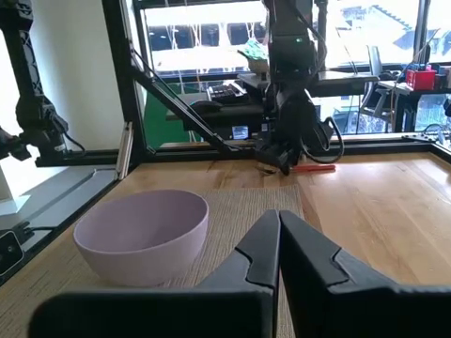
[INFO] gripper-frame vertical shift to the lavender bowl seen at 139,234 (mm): down: 174
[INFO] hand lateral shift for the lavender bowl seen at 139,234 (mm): left: 165
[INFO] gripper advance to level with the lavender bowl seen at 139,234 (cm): 26
